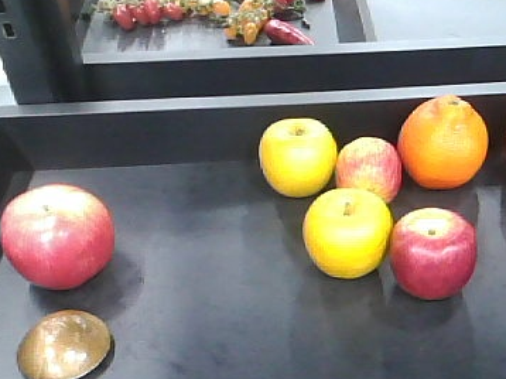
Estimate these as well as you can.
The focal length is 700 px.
1. With respect to the picture, does the dark red apple head down or up to reach the orange located at (444,140)?
Up.
2. Does the orange located at (444,140) span less than 4 centimeters in width?
No.
3. Does the dark red apple measure wider than 13 centimeters?
No.
4. State which way the orange located at (444,140) must move sideways for it to be horizontally centred in the photo.
Left.
